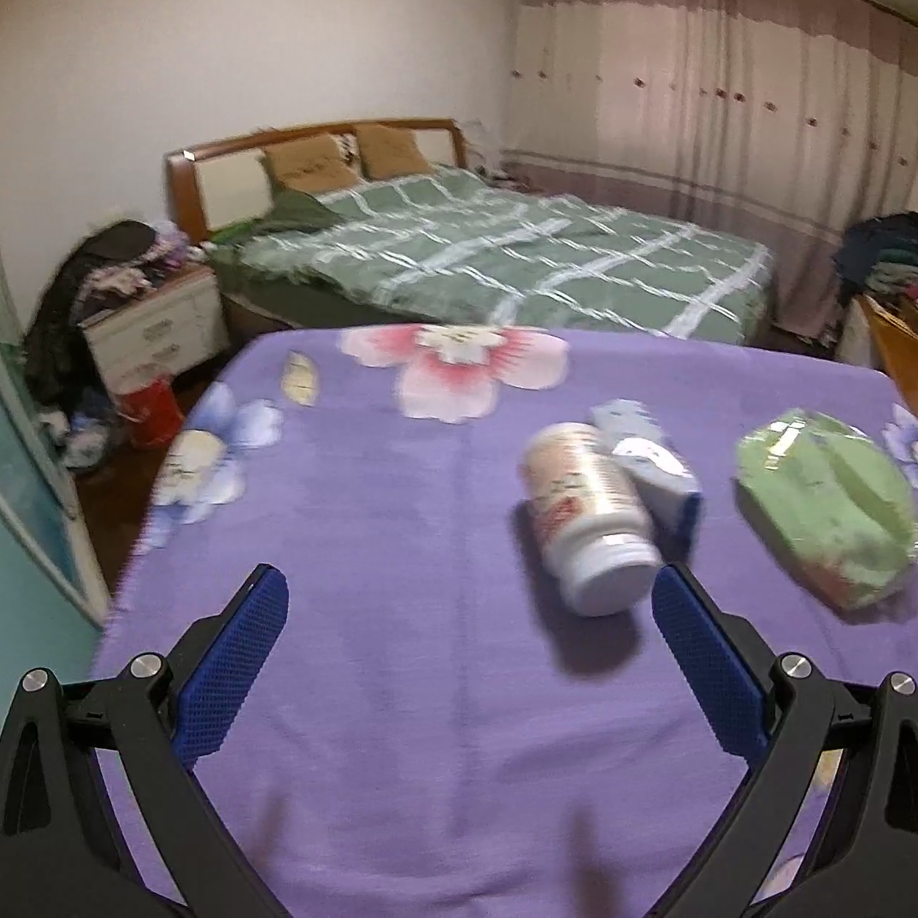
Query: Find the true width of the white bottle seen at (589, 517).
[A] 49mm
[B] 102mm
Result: [A]
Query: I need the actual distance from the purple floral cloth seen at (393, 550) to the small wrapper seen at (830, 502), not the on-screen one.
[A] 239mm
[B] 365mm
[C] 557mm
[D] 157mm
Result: [A]
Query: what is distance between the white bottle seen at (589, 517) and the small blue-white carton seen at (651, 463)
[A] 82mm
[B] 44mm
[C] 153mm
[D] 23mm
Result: [A]
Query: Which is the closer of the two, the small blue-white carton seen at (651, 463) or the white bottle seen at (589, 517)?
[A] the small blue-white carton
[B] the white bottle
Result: [B]
